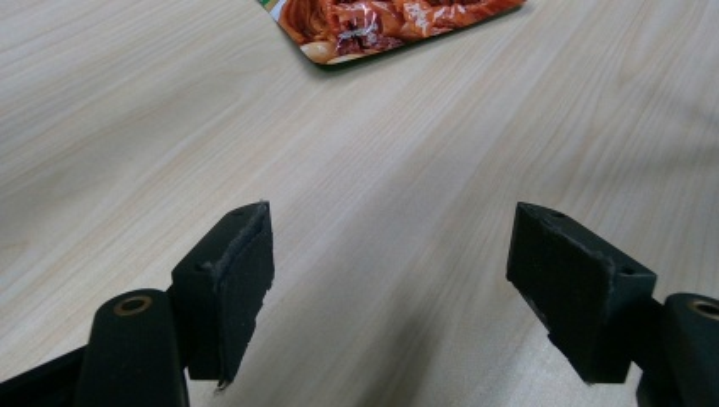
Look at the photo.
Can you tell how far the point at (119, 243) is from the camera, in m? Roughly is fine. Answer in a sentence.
The point at (119, 243) sits 0.15 meters from the camera.

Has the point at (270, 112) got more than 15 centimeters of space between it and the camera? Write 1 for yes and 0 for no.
1

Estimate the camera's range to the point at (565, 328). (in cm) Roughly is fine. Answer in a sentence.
In this image, the depth of the point at (565, 328) is roughly 8 centimeters.

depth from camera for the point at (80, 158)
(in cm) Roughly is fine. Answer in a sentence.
The point at (80, 158) is at a depth of 17 centimeters.

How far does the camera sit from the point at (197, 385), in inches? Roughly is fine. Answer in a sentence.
In this image, the depth of the point at (197, 385) is roughly 4 inches.

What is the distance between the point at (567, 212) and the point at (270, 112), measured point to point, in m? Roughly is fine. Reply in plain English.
Straight-line distance, the point at (567, 212) to the point at (270, 112): 0.15 meters.

